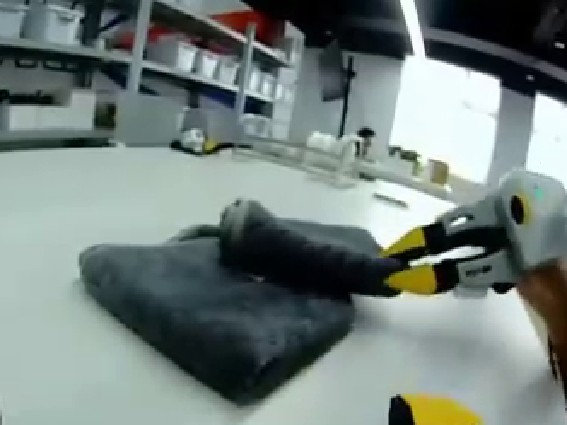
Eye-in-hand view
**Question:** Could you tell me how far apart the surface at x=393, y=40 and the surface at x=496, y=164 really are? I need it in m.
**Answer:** ~2.56 m.

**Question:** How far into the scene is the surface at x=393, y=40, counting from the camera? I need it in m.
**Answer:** ~5.45 m.

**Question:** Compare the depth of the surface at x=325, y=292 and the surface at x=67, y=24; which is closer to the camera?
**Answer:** The surface at x=325, y=292.

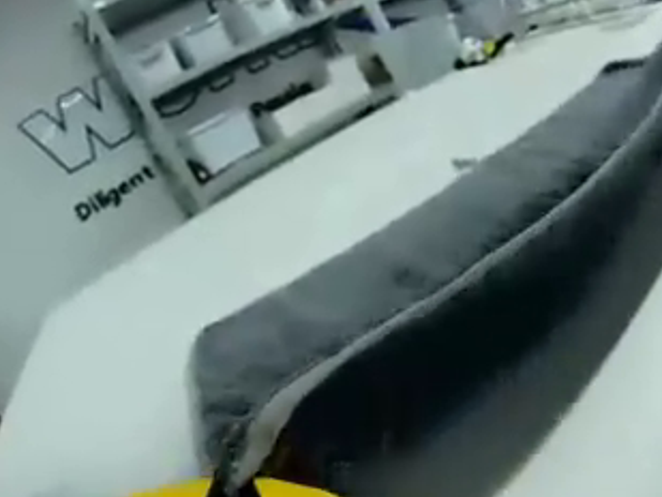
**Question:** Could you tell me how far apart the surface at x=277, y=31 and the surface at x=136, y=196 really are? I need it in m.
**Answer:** ~1.27 m.

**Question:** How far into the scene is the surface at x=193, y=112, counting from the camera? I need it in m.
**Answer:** ~2.66 m.

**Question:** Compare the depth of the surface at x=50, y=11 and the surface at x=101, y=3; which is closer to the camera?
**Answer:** The surface at x=101, y=3.

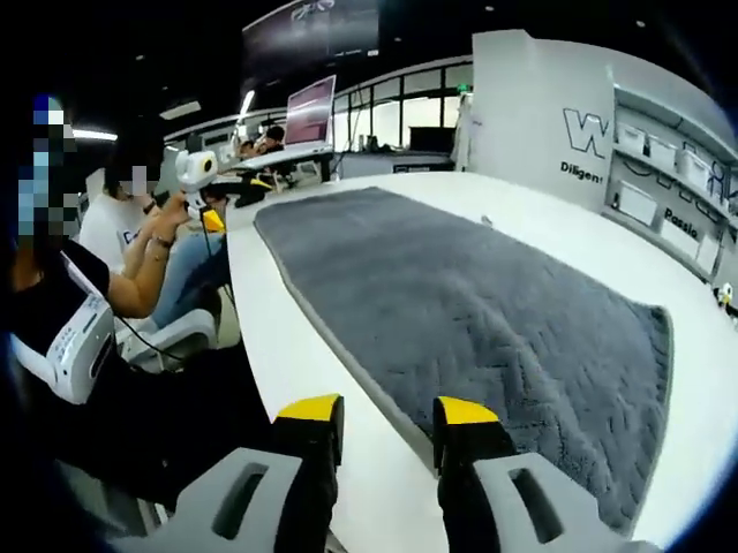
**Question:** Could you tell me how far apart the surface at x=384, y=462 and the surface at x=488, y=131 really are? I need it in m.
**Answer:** ~3.05 m.

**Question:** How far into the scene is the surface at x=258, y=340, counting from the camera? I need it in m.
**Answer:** ~0.18 m.

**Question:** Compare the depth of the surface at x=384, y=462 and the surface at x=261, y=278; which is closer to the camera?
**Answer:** The surface at x=384, y=462.

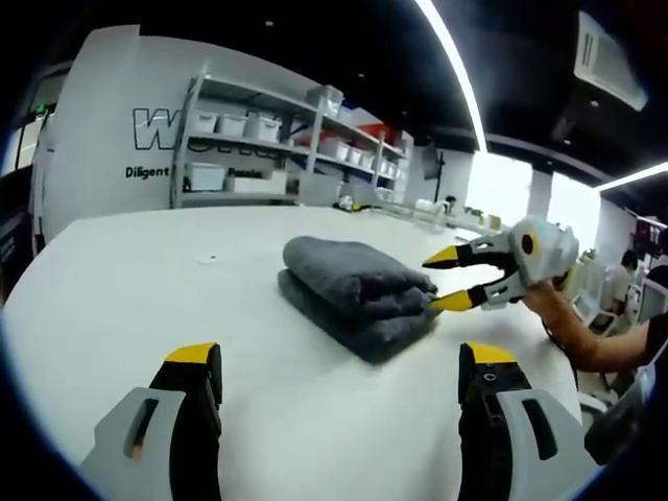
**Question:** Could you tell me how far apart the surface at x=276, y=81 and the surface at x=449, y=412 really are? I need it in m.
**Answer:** ~3.40 m.

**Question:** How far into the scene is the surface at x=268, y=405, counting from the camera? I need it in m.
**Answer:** ~0.12 m.

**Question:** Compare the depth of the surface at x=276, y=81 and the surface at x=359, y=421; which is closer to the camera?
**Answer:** The surface at x=359, y=421.

